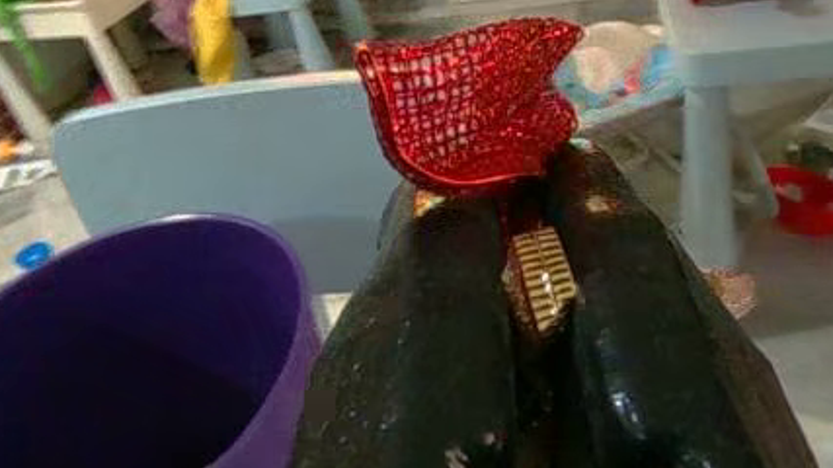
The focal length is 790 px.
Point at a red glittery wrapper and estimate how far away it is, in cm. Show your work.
Pixel: (471, 119)
Endpoints: (375, 125), (560, 97)
Size in pixels = √((560 − 375)² + (125 − 97)²) = 187 px
Physical size ≈ 2.0 cm
Depth = focal length × physical size / size in pixels = 790 × 2.0 / 187 = 8.4 cm
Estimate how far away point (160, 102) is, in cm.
64.9
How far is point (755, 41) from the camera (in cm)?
87.6
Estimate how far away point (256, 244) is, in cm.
54.7
